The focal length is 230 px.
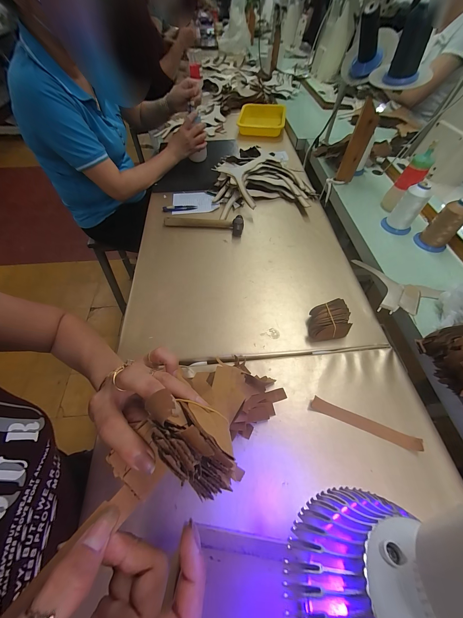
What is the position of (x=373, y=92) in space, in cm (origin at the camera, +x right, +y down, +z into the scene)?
(61.3, -93.2, 97.7)

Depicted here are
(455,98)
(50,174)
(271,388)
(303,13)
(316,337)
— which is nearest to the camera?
(271,388)

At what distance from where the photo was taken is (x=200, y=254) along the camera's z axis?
22.52 inches

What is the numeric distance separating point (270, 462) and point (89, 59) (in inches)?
43.40

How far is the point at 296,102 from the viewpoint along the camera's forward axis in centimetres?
99.8

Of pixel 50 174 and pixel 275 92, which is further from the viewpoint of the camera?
pixel 275 92

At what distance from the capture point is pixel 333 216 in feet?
2.800

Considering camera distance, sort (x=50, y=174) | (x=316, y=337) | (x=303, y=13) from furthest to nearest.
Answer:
(x=303, y=13) > (x=50, y=174) > (x=316, y=337)

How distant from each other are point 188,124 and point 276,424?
2.623ft

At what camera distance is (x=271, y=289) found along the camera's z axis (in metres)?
0.506

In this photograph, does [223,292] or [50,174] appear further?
[50,174]

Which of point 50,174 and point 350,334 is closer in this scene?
point 350,334

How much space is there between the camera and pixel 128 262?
1.328 m

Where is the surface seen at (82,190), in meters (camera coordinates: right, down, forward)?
(-0.454, -0.361, 0.689)

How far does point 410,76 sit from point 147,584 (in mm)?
853

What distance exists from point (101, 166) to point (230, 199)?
35.1cm

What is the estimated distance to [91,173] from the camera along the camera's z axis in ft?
1.972

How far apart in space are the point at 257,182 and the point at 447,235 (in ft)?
1.594

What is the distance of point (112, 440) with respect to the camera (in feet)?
0.514

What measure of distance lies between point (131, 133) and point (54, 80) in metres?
1.430

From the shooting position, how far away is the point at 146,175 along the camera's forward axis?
64.6 cm

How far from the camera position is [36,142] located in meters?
0.595

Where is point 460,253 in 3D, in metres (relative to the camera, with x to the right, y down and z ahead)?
(0.523, -0.127, 0.517)
